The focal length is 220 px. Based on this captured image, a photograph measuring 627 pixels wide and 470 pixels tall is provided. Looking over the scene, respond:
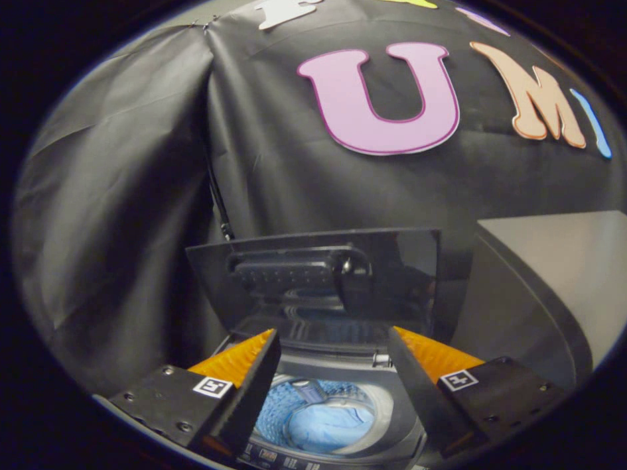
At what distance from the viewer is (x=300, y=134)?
382 millimetres

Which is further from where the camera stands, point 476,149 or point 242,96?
point 242,96

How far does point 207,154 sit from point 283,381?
553 mm

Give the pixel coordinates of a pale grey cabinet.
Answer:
[569, 275]

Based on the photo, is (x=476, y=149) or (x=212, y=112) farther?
(x=212, y=112)

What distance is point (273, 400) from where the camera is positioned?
25.1cm

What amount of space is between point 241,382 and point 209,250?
0.806ft

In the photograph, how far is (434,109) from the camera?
0.273 meters

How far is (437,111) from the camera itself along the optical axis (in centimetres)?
27.2

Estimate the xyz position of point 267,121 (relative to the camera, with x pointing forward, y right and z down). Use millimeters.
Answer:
(383, -99, -266)

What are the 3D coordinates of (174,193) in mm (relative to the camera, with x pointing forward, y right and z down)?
(375, -289, -99)

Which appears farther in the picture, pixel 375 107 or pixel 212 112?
pixel 212 112

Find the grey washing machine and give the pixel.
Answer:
(393, 401)

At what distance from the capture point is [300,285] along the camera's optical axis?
246 mm

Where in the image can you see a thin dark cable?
(217, 202)

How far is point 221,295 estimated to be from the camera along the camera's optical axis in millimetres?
320

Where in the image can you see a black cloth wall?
(125,215)

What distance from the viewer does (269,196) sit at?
0.450 metres

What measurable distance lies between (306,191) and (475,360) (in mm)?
407

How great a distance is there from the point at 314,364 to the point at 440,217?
372 millimetres

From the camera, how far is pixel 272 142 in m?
0.401
